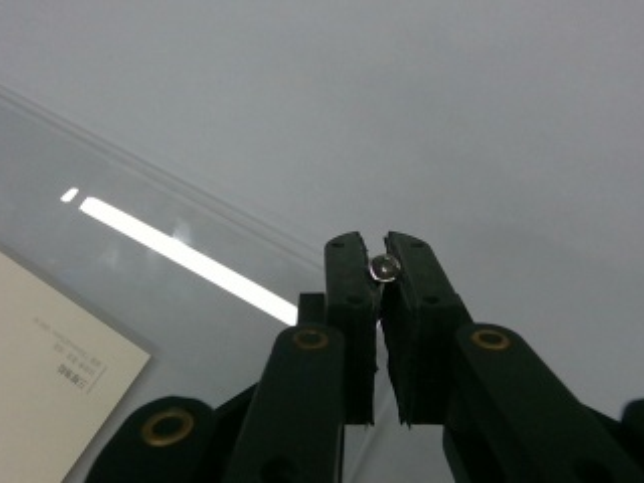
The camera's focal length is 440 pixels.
(1) Can you see the small silver stud? Return a boolean.
Solution: True
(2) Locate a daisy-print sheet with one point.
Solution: Can't see any daisy-print sheet.
